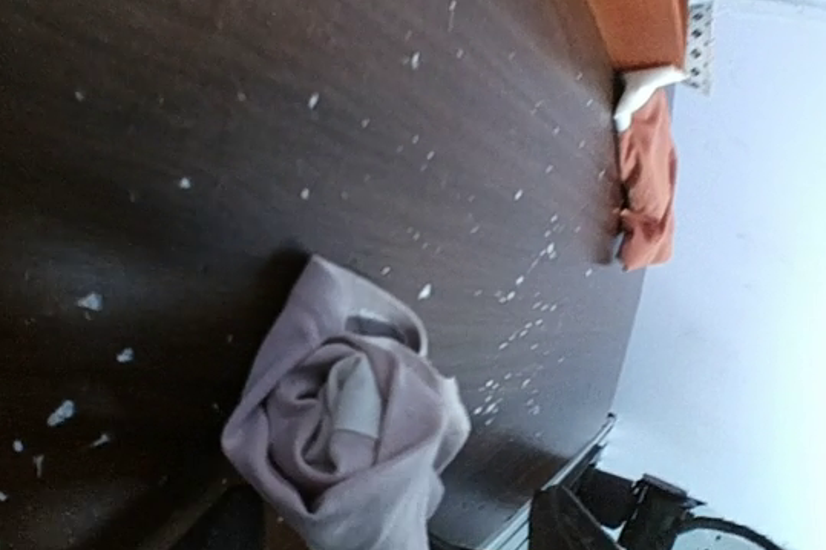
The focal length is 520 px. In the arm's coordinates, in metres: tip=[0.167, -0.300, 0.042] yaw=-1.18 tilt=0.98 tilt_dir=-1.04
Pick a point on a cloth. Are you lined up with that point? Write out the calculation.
Cloth: pixel (344, 431)
Where the gripper would land, going straight down: (269, 442)
Gap right in the picture ≈ 0.000 m
Gap up in the picture ≈ 0.015 m
Picture right, in the arm's axes = (cos(yaw), sin(yaw)) = (cos(-1.18), sin(-1.18)) = (0.381, -0.925)
Picture up, in the arm's axes = (-sin(yaw), cos(yaw)) = (0.925, 0.381)
Move = gap right × picture right + gap up × picture up = 0.000 × (0.381, -0.925) + 0.015 × (0.925, 0.381) = (0.014, 0.006) m
Target = tip + move = (0.167, -0.300) + (0.014, 0.006) = (0.181, -0.294) m
Length of the move = √(0.014² + 0.006²) = 0.015 m
Lined up (within 0.02 m)? 0.015 < 0.02, so yes
